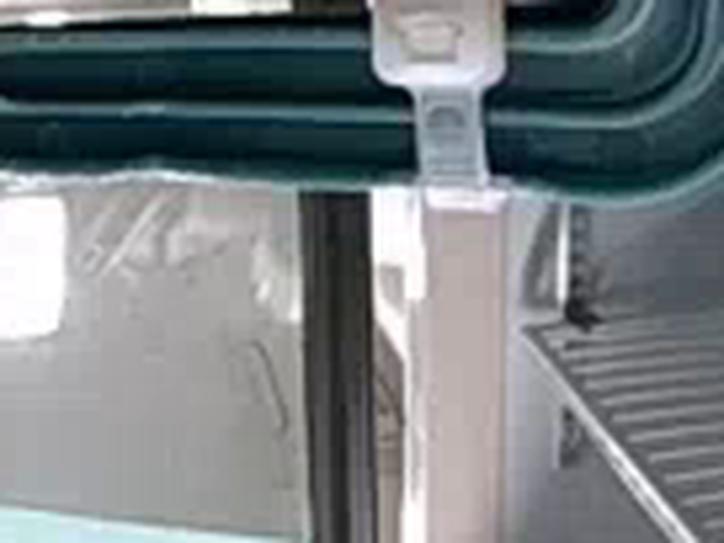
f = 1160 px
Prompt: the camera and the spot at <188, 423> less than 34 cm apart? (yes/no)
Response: no

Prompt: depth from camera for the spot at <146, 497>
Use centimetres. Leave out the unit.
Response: 74.6

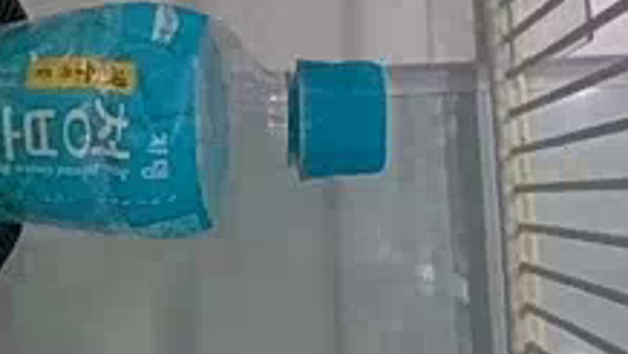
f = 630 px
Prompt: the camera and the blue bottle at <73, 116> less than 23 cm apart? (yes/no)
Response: yes

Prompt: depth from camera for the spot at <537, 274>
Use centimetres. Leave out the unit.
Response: 28.3

